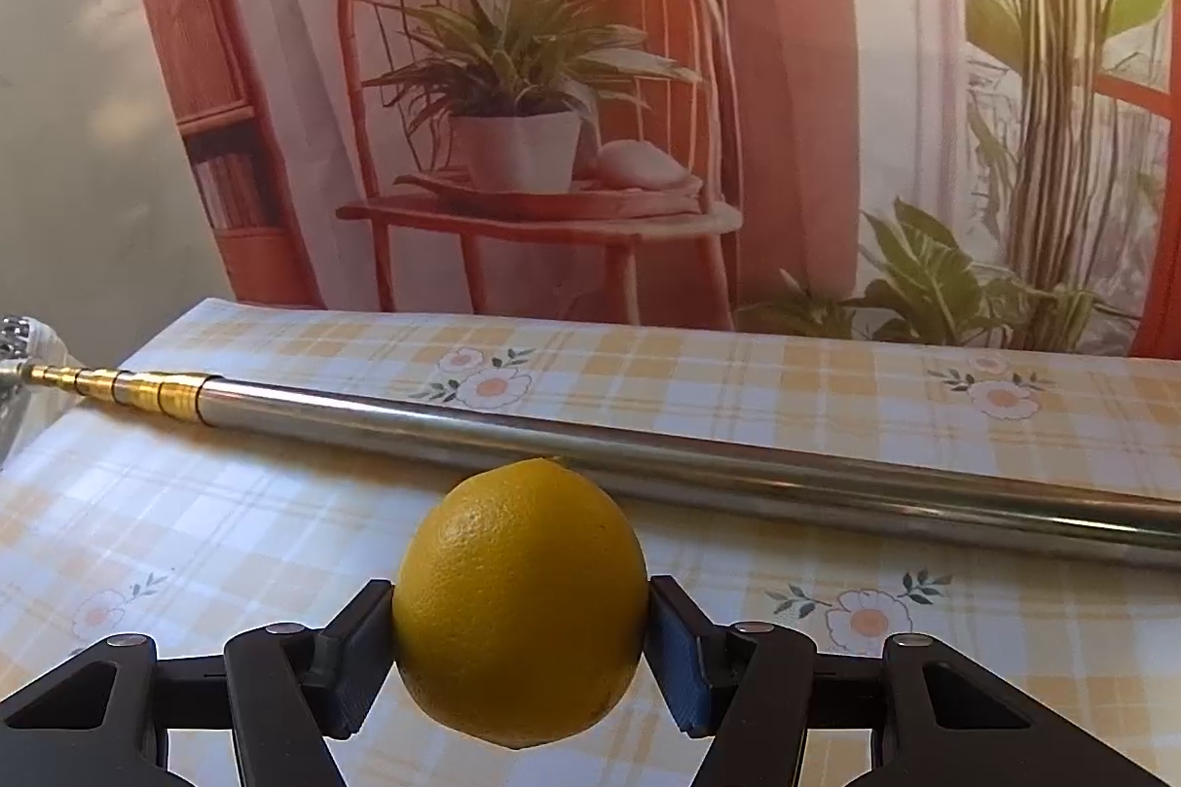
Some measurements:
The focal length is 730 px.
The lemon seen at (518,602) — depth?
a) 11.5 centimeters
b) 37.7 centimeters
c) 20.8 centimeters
a

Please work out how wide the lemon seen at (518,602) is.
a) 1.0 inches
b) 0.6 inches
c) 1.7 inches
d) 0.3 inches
c

